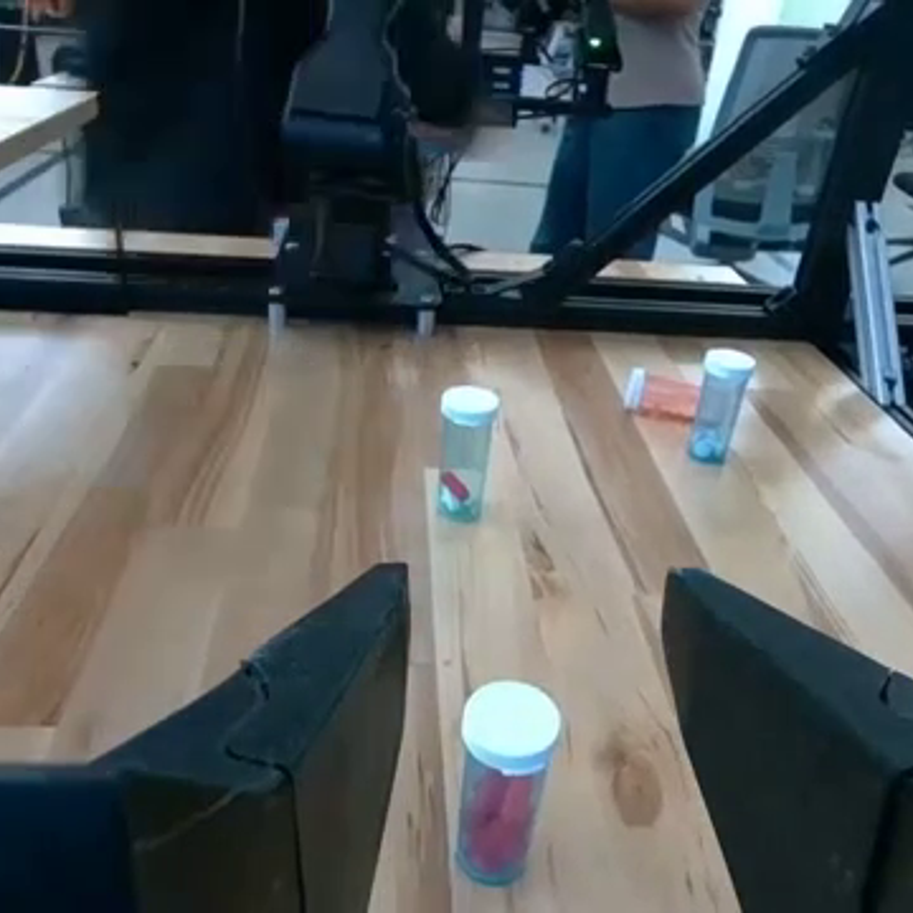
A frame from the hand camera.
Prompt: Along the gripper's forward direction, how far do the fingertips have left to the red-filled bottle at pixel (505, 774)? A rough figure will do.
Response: Something like 0.08 meters.

